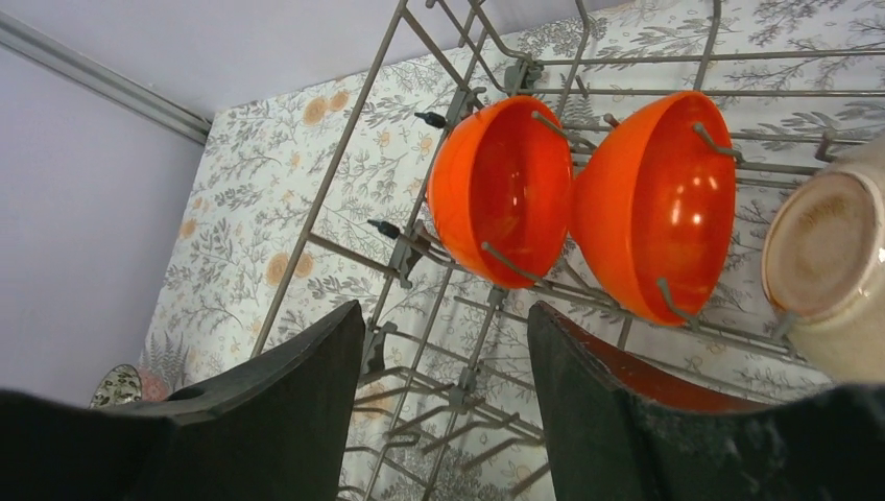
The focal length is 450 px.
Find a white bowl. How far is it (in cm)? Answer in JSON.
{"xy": [824, 239], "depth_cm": 16.6}
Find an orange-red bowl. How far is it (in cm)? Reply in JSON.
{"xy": [499, 182], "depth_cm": 28.7}
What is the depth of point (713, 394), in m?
0.076
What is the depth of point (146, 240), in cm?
65.3
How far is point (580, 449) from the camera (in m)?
0.090
